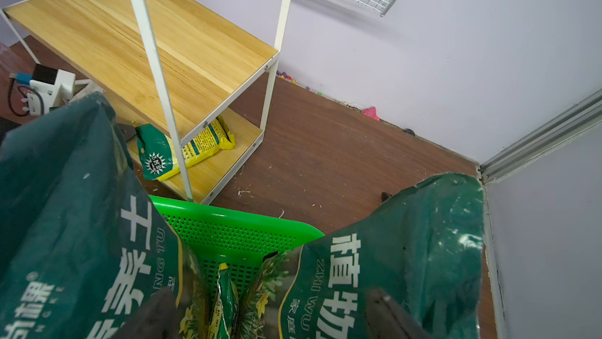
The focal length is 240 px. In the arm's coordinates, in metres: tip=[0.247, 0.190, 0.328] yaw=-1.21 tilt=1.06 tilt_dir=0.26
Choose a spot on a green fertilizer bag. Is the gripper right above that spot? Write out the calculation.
Green fertilizer bag: pixel (410, 251)
Spot straight below the gripper: (235, 327)
Offset right in the picture ≈ 0.072 m
Offset up in the picture ≈ 0.025 m
Picture right, in the arm's axes = (cos(yaw), sin(yaw)) = (cos(-1.21), sin(-1.21)) = (0.353, -0.936)
Picture up, in the arm's axes = (-sin(yaw), cos(yaw)) = (0.936, 0.353)
Move = offset right × picture right + offset up × picture up = 0.072 × (0.353, -0.936) + 0.025 × (0.936, 0.353) = (0.049, -0.059) m
New position = tip + move = (0.247, 0.190) + (0.049, -0.059) = (0.296, 0.131) m
Distance to move = √(0.049² + (-0.059)²) = 0.077 m
Lined up (within 0.02 m)? 0.077 ≥ 0.02, so no
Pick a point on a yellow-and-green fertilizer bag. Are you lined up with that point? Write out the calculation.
Yellow-and-green fertilizer bag: pixel (215, 139)
Spot straight below the gripper: (235, 327)
Offset right in the picture ≈ -0.059 m
Offset up in the picture ≈ 0.282 m
Picture right, in the arm's axes = (cos(yaw), sin(yaw)) = (cos(-1.21), sin(-1.21)) = (0.353, -0.936)
Picture up, in the arm's axes = (-sin(yaw), cos(yaw)) = (0.936, 0.353)
Move = offset right × picture right + offset up × picture up = -0.059 × (0.353, -0.936) + 0.282 × (0.936, 0.353) = (0.243, 0.155) m
New position = tip + move = (0.247, 0.190) + (0.243, 0.155) = (0.490, 0.345) m
Distance to move = √(0.243² + 0.155²) = 0.288 m
Lined up (within 0.02 m)? 0.288 ≥ 0.02, so no
